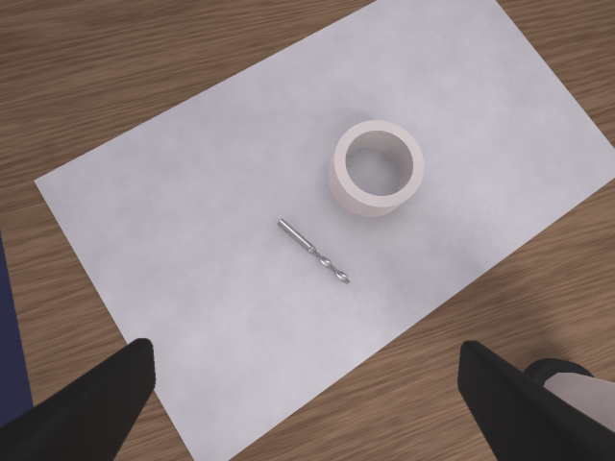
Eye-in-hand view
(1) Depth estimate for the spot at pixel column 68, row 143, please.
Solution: 17.0 inches
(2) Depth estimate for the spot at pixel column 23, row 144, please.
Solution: 16.8 inches
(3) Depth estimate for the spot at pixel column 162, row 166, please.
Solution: 17.1 inches
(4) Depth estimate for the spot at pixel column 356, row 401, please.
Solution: 15.9 inches
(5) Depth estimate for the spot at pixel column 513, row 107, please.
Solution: 19.2 inches
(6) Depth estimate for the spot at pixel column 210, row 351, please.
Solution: 15.7 inches
